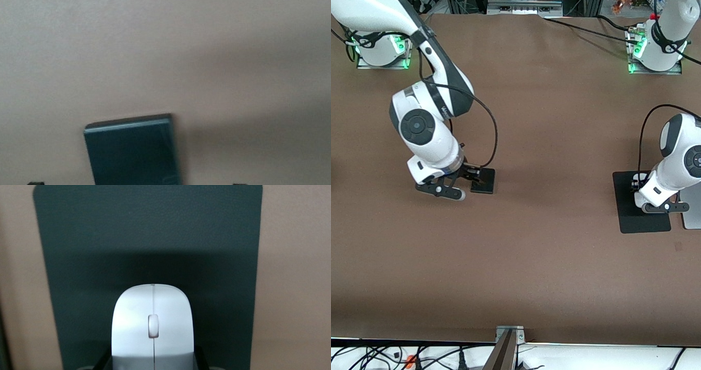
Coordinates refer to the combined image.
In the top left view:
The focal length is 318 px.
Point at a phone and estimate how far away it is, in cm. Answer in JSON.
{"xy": [135, 165], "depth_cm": 25.8}
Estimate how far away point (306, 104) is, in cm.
25.1
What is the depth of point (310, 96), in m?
0.25
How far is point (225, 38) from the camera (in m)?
0.25
